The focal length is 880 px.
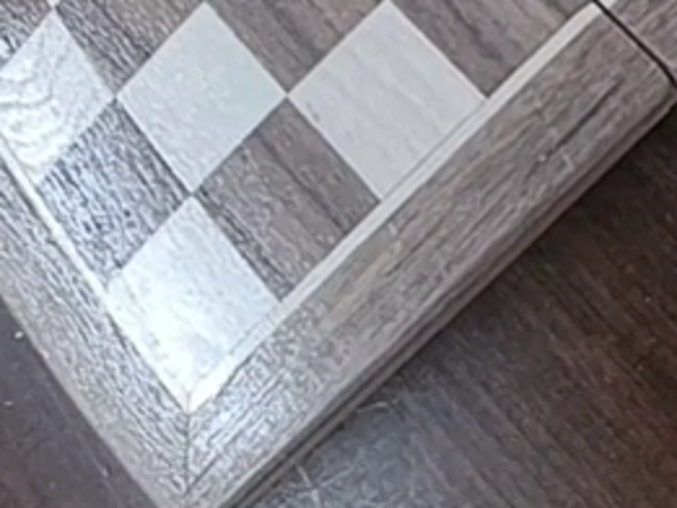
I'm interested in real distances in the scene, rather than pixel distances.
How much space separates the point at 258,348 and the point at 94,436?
0.225ft

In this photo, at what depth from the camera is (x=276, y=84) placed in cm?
18.3

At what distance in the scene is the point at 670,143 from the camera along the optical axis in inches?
7.19

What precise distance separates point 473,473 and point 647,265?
6.1cm

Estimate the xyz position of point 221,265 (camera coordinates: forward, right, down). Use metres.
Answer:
(0.186, -0.025, 0.003)

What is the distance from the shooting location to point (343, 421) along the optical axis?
0.668ft

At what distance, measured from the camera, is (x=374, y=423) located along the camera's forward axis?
20.1 centimetres

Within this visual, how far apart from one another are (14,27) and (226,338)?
94 millimetres

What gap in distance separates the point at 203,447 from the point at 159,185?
0.056 m

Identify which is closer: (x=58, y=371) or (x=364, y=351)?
(x=364, y=351)

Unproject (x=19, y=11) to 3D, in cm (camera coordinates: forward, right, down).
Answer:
(20.5, -8.1, -5.7)

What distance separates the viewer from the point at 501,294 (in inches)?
7.61

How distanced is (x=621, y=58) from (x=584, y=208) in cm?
3.9

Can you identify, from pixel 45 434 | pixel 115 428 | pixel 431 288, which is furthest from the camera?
pixel 45 434

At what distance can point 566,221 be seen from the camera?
0.620 feet

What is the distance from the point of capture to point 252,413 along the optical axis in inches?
7.20

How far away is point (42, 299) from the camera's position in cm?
20.0

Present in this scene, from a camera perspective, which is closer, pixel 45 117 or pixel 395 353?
pixel 395 353

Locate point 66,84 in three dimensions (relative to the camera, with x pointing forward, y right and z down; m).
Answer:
(0.200, -0.065, -0.038)

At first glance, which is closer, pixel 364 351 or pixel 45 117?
pixel 364 351

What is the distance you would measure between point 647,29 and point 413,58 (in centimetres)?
4.7

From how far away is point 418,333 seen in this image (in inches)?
6.92

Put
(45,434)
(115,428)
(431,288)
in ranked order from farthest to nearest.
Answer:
(45,434), (115,428), (431,288)
